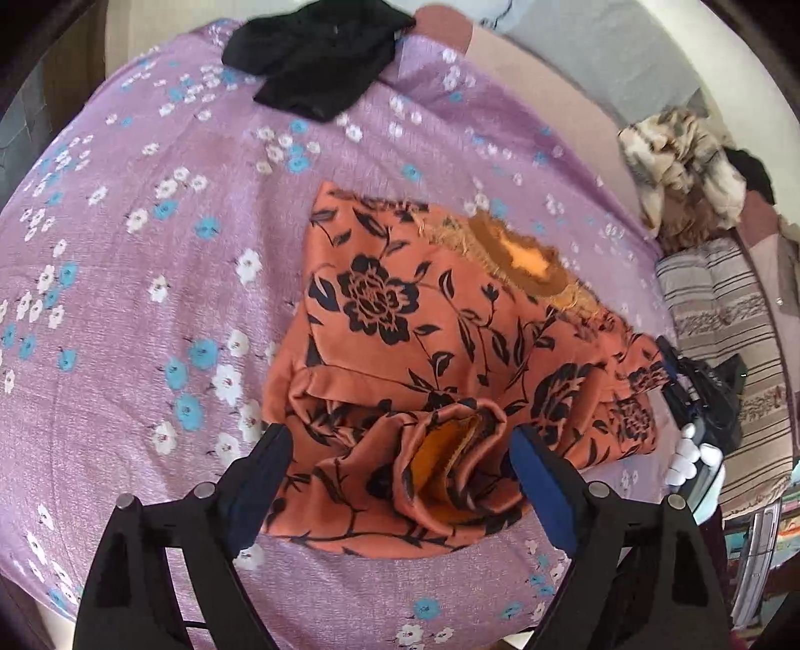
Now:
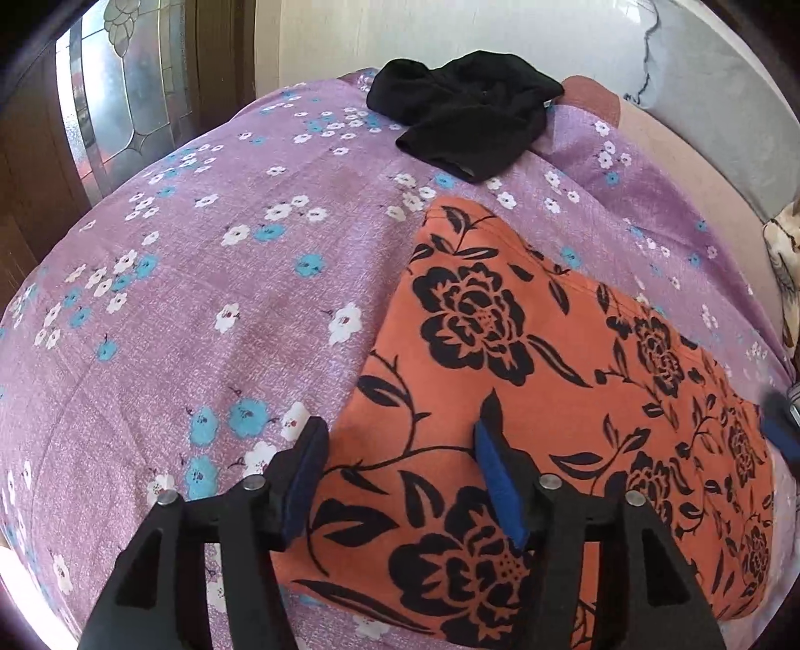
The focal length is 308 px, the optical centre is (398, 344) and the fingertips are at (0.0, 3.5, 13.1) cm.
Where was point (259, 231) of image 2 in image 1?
[156, 210]
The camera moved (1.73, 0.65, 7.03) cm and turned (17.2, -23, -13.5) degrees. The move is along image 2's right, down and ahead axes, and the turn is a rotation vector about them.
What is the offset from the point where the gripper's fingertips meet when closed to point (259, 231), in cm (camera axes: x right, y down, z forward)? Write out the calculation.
Match in image 1: (156, 210)
Lens distortion: too large to triangulate
Depth by eye ≈ 21.2 cm
Right of the camera ≈ -10.9 cm
Down from the camera ≈ -8.8 cm
From the fingertips = (right, down, depth) − fingertips = (-10.9, -8.8, 21.2) − (0.0, 3.5, 13.1) = (-10.9, -12.3, 8.1) cm
Would closing now pinch that exact spot? no
